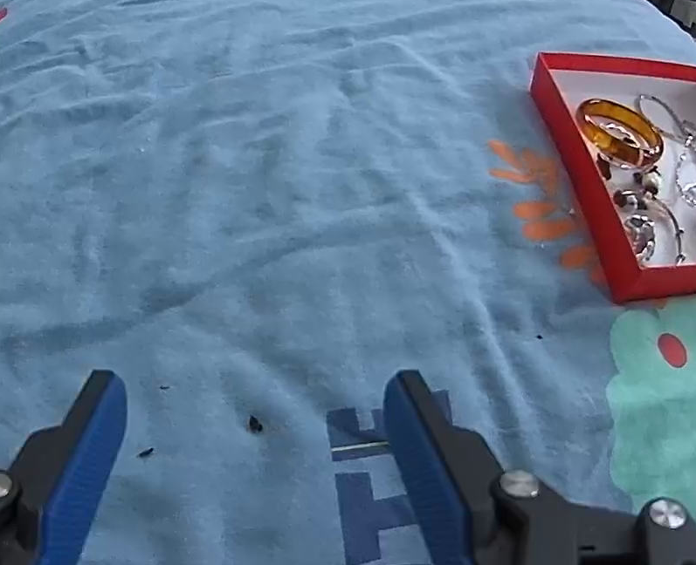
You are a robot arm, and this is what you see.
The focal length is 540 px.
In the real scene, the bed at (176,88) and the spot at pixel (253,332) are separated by 0.22 m, point to point.
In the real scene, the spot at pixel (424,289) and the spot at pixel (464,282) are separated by 0.02 m, point to point.
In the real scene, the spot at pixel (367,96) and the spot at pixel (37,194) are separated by 0.24 m, point to point.
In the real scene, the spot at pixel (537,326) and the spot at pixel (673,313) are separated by 0.10 m, point to point.
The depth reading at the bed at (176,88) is 0.37 m.
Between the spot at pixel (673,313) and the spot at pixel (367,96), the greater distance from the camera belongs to the spot at pixel (367,96).
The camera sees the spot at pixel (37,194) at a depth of 0.31 m.
